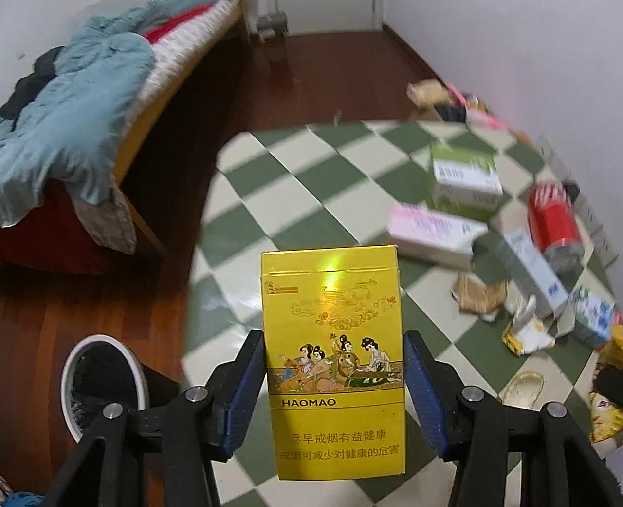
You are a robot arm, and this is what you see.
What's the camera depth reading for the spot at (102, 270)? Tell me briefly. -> Maybe 75.0 centimeters.
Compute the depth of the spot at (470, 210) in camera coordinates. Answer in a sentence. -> Its depth is about 32.1 centimeters.
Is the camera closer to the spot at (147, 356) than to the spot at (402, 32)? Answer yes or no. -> yes
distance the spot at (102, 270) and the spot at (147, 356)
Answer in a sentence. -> It's about 29.6 centimeters.
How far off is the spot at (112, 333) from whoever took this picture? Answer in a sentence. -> Its depth is about 74.9 centimeters.
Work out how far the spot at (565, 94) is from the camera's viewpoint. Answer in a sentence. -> That's 48.8 centimeters.
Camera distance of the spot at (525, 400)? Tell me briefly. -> Depth: 21.8 centimeters.
